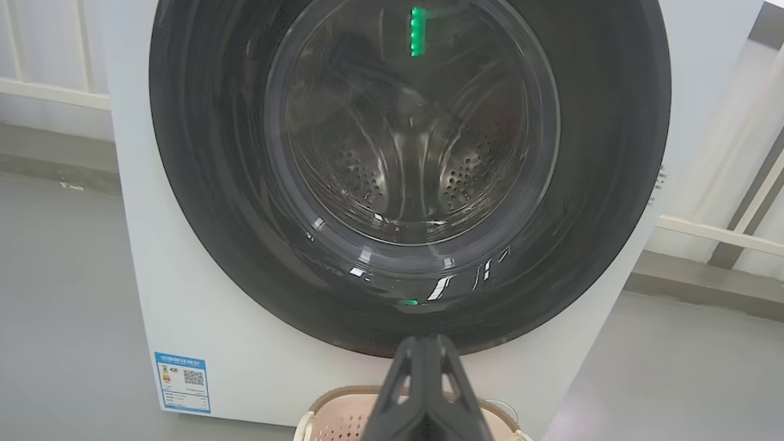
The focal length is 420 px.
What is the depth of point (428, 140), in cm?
44.7
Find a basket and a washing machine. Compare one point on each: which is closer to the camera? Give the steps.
Basket: pixel (331, 425), depth ≈ 54.6 cm
Washing machine: pixel (408, 141), depth ≈ 45.0 cm
Compare the depths: 45.0 < 54.6
Closer to the camera: washing machine
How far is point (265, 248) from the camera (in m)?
0.44
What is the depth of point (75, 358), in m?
0.67
